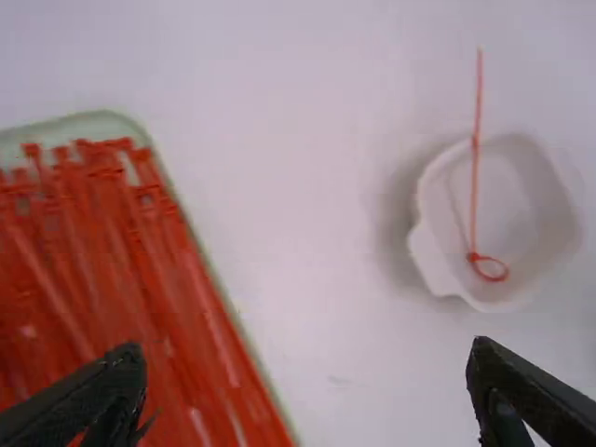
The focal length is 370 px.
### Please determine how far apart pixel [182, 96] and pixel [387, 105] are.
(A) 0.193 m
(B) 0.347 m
(A) 0.193 m

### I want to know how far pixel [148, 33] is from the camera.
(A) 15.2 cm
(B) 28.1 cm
(B) 28.1 cm

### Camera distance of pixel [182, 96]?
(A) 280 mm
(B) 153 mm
(A) 280 mm

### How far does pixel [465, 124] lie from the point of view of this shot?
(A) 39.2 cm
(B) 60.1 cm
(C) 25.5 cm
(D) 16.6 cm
(A) 39.2 cm

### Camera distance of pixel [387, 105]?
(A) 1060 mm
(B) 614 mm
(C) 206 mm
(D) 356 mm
(D) 356 mm

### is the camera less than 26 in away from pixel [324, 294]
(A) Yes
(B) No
(A) Yes

